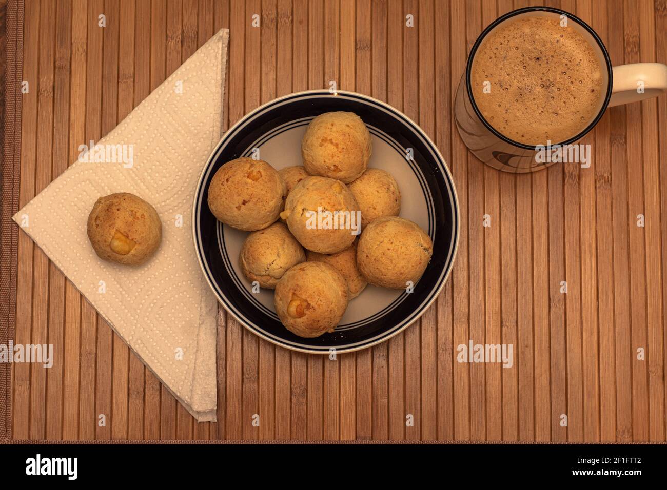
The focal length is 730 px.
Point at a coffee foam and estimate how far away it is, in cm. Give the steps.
Pixel: (537, 81)
Opposite edges: (481, 44), (594, 117)
Size in the image = √((594 − 481)² + (117 − 44)²) = 135 px
Actual size ≈ 7.7 cm
Distance from the camera = focal length × actual size / size in the image = 730 × 7.7 / 135 = 41.6 cm
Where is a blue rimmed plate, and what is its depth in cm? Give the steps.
Pixel: (286, 152)
Opposite edges: (202, 270), (446, 168)
Size in the image = √((446 − 202)² + (270 − 168)²) = 264 px
Actual size ≈ 15.9 cm
Distance from the camera = focal length × actual size / size in the image = 730 × 15.9 / 264 = 44.0 cm
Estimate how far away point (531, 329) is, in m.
0.473
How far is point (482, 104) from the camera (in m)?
0.421
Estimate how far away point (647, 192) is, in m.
0.479
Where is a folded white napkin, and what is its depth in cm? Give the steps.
Pixel: (166, 184)
Opposite edges: (169, 389), (171, 75)
Size in the image = √((171 − 169)² + (389 − 75)²) = 314 px
Actual size ≈ 20.1 cm
Distance from the camera = focal length × actual size / size in the image = 730 × 20.1 / 314 = 46.7 cm
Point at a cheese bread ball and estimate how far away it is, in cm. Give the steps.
Pixel: (328, 217)
Opposite edges: (297, 184), (348, 246)
Size in the image = √((348 − 297)² + (246 − 184)²) = 80 px
Actual size ≈ 4.5 cm
Distance from the camera = focal length × actual size / size in the image = 730 × 4.5 / 80 = 41.1 cm
